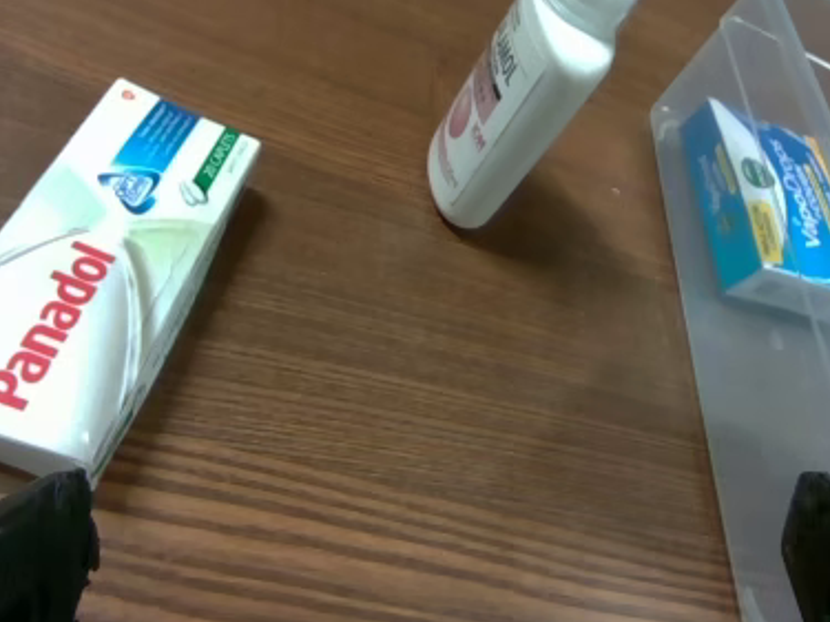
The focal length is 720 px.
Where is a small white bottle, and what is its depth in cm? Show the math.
Position in the image: (543, 65)
Opposite edges: (504, 16), (603, 76)
Size in pixels = sqrt((603 - 504)^2 + (76 - 16)^2) = 116 px
Actual size: about 4.0 cm
Depth = focal length * actual size / size in pixels = 720 * 4.0 / 116 = 24.8 cm
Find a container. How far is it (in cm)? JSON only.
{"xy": [824, 397], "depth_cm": 24.6}
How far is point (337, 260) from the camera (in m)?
0.265
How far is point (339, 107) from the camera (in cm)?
31.1
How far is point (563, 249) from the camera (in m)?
0.321
